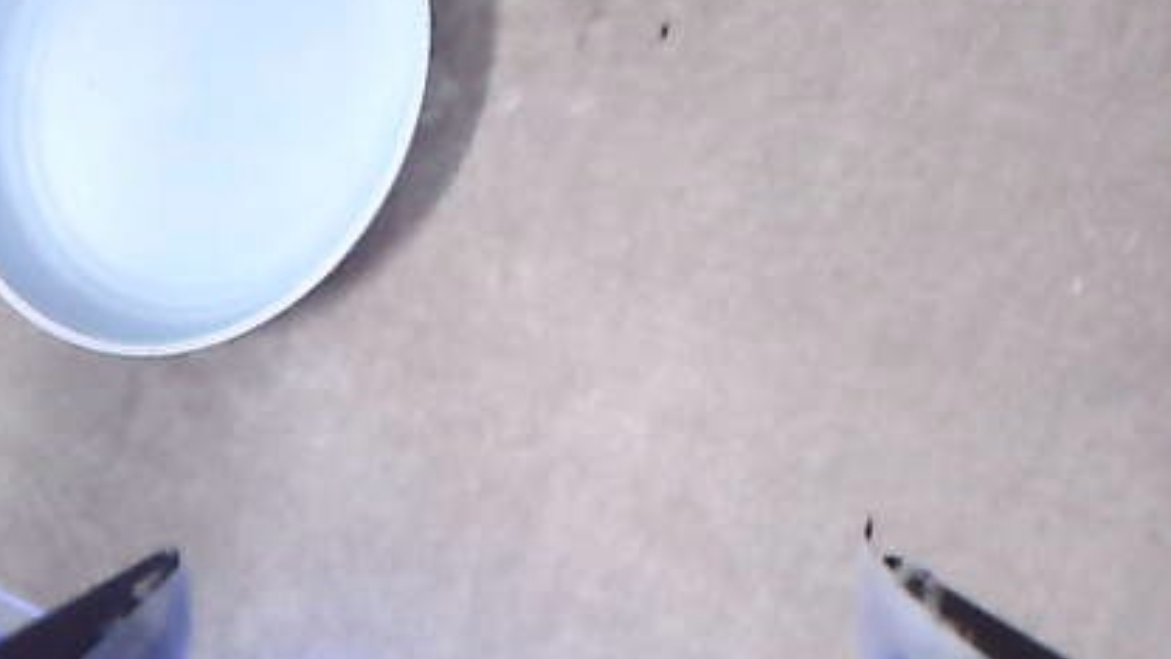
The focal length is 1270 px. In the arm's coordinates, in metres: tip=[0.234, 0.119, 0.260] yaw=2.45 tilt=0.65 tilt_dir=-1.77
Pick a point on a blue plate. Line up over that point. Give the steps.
Blue plate: pixel (184, 63)
Where the gripper would land: (835, 592)
Gap right in the image ≈ -0.224 m
Gap up in the image ≈ 0.184 m
Image right, in the arm's axes = (cos(yaw), sin(yaw)) = (cos(2.45), sin(2.45)) = (-0.770, 0.638)
Image up, in the arm's axes = (-sin(yaw), cos(yaw)) = (-0.638, -0.770)
Move = gap right × image right + gap up × image up = -0.224 × (-0.770, 0.638) + 0.184 × (-0.638, -0.770) = (0.055, -0.285) m
Goal = tip + move = (0.234, 0.119) + (0.055, -0.285) = (0.289, -0.166) m
Distance to move = √(0.055² + (-0.285)²) = 0.290 m
Lined up before moving (within 0.02 m)? 0.290 ≥ 0.02, so no
